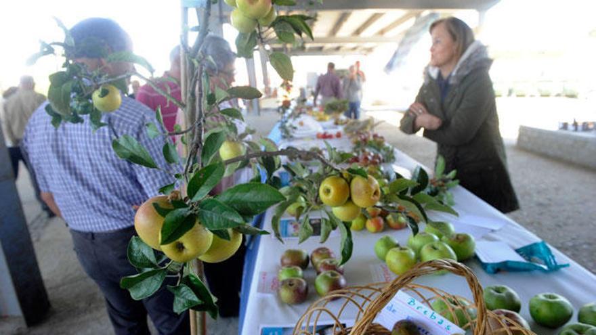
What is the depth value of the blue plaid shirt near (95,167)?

1327mm

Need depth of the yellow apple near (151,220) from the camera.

580mm

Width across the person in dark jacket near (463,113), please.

458mm

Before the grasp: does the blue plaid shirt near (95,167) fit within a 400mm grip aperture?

nope

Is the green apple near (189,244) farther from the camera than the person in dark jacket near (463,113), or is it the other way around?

the person in dark jacket

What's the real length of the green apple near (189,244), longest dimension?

71mm

